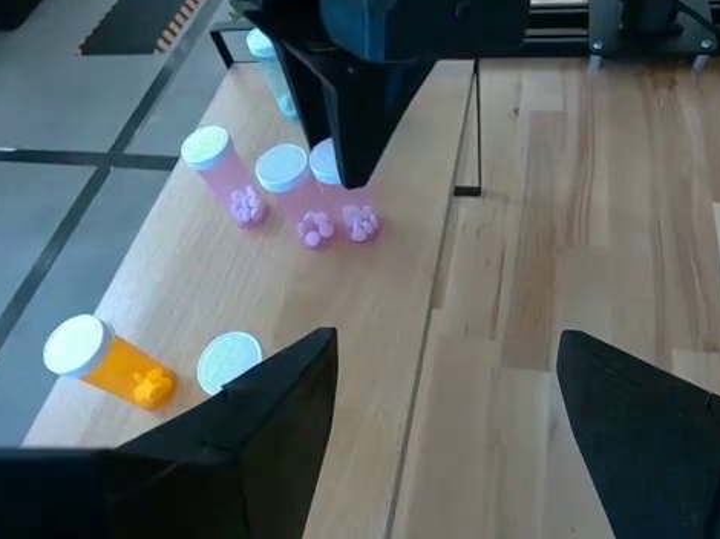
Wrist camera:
Scanning the image from right to left, is the pink bottle located at (210, 155) passed before the white cap located at (77, 346)?

yes

Which piece, right or left, would the pink bottle located at (210, 155) land in if the picture were sliced top to bottom at a point between the white cap located at (77, 346) and the pink bottle located at (210, 155)?

right

If the photo is revealed on screen with a downward wipe, which of the white cap located at (77, 346) or the pink bottle located at (210, 155) shows up first?

the pink bottle

